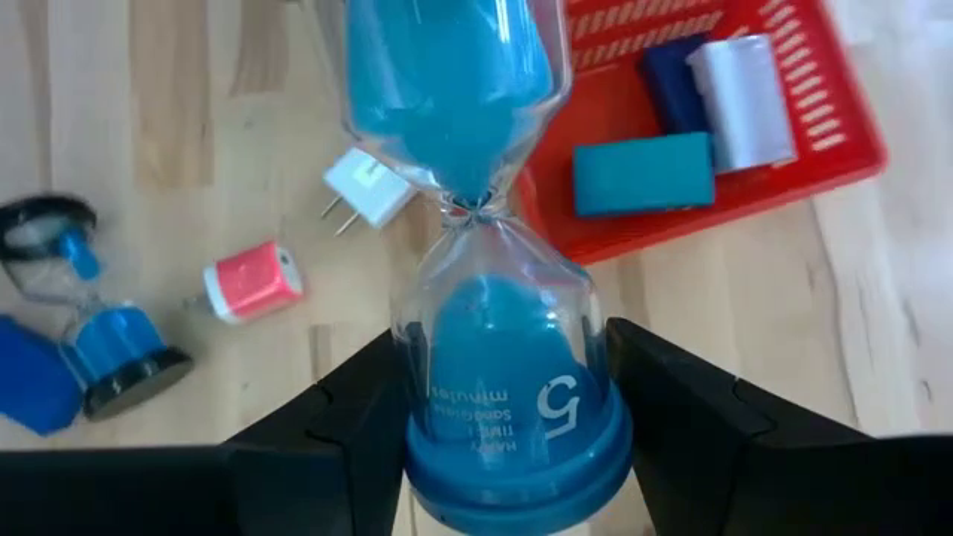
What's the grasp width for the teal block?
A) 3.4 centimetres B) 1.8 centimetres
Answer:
A
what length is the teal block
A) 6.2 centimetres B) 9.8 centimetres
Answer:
A
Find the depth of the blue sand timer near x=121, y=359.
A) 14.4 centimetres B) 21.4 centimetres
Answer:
B
